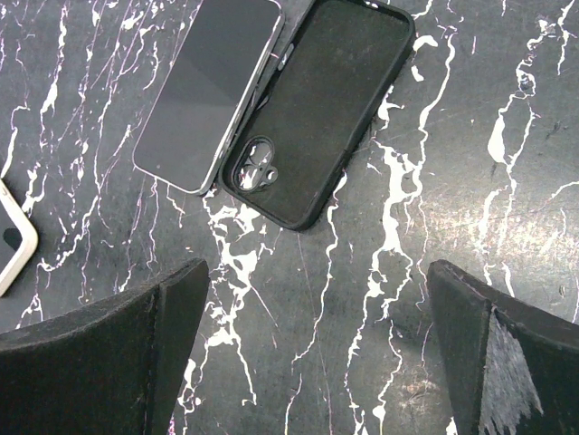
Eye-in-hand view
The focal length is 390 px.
What's the remaining forward stroke to the black phone case at (350,45)?
Answer:
6.5 inches.
How far sideways must you move the gripper to be aligned with the black phone case at (350,45)?
Answer:
0.8 inches to the right.
